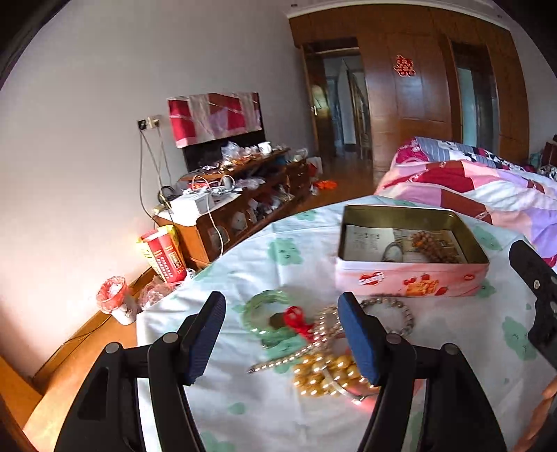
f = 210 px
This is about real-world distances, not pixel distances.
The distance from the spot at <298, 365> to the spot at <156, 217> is 1374 millimeters.
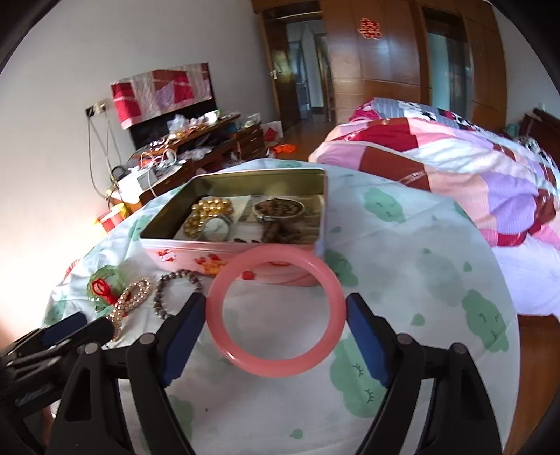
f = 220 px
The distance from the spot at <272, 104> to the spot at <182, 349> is 3233 millimeters.
